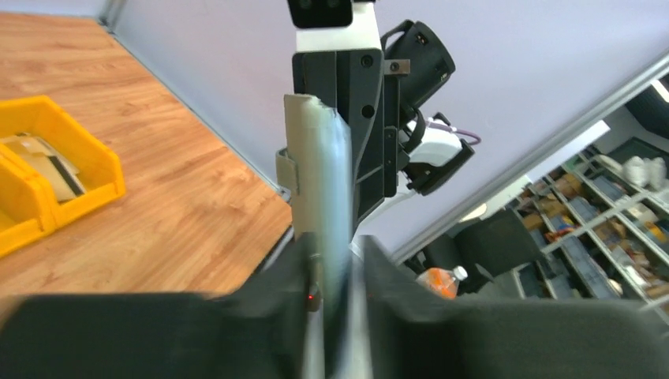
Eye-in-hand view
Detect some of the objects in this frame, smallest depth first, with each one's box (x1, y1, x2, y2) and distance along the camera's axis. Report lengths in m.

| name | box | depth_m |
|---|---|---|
| yellow plastic bin | [0, 144, 56, 257] | 0.441 |
| yellow plastic bin | [0, 96, 125, 228] | 0.540 |
| black office chair | [423, 210, 543, 295] | 2.539 |
| brown cardboard box | [592, 220, 626, 248] | 4.382 |
| metal storage shelf | [531, 153, 669, 302] | 4.701 |
| brown cardboard box | [538, 194, 566, 217] | 5.358 |
| brown cardboard box | [555, 174, 584, 200] | 5.371 |

